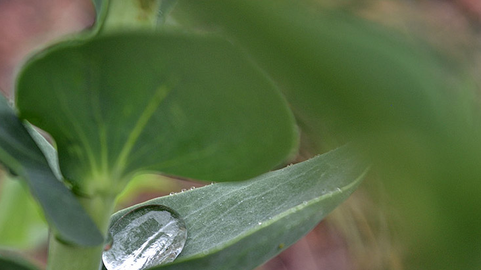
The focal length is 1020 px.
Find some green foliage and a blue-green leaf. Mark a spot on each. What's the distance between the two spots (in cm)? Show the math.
Green foliage: at (156, 110), depth ≈ 7.2 cm
Blue-green leaf: at (230, 234), depth ≈ 8.3 cm
Gap in the image plane ≈ 1.1 cm
Depth gap = 8.3 - 7.2 = 1.1 cm
Total distance = √(gap in the image plane² + depth gap²) = √(1.1² + 1.1²) = 1.6 cm
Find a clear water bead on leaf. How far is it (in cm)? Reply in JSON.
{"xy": [144, 240], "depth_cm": 8.9}
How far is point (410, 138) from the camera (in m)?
0.045
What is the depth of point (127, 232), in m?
0.091
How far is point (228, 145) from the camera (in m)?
0.072
